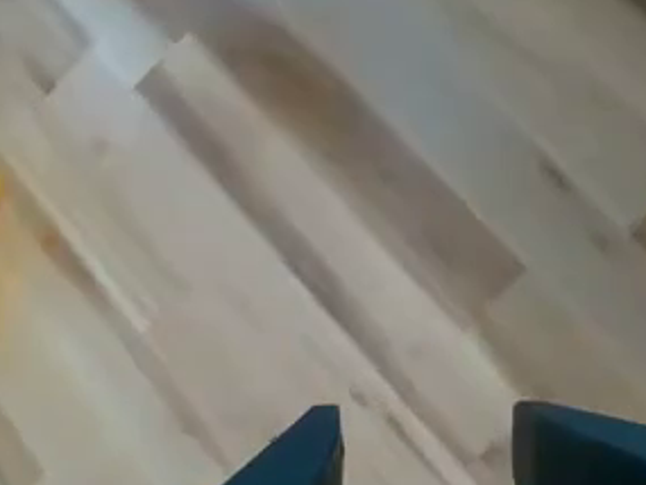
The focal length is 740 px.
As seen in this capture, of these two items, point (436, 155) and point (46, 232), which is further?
point (46, 232)

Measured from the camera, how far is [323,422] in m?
0.099

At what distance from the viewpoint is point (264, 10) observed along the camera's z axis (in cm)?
41.8

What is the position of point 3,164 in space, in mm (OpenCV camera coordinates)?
(-190, -45, 455)

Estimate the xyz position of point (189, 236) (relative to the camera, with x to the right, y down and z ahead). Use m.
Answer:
(-0.072, -0.002, 0.408)

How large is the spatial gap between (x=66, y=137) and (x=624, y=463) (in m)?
0.422

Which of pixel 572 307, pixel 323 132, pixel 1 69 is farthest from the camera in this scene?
pixel 1 69

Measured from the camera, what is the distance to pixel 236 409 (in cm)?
38.3

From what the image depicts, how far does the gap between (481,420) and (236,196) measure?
17.4 cm

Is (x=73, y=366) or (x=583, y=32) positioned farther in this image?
(x=73, y=366)

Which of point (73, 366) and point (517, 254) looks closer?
point (517, 254)

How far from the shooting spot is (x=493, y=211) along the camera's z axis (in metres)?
0.360

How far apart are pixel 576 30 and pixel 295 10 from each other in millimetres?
148

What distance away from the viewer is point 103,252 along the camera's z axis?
42.3 cm

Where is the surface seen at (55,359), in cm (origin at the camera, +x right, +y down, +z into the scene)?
(-15.1, 6.7, 42.1)

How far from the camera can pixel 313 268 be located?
0.383 metres

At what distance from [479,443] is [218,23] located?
26.7cm

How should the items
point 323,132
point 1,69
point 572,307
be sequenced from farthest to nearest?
point 1,69, point 323,132, point 572,307

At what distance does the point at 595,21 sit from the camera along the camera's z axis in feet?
1.183

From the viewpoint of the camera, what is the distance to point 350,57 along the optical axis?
0.397m

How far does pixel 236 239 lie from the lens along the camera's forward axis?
1.310ft

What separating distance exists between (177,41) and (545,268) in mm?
240

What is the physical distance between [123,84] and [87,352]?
6.05 inches
